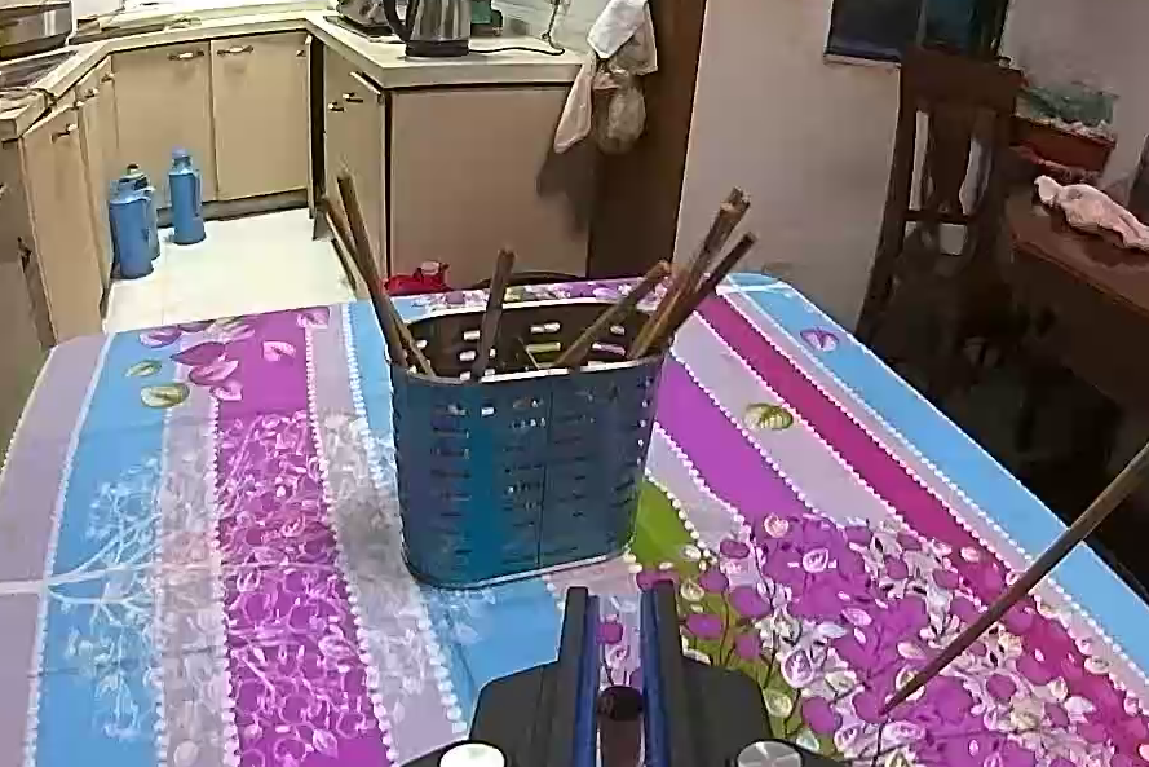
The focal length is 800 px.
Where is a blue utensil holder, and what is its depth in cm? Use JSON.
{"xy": [520, 472], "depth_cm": 42.5}
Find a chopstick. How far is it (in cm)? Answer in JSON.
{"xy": [584, 343], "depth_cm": 42.1}
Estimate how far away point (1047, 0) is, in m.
1.97
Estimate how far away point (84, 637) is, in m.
0.37
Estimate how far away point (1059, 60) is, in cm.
201.4
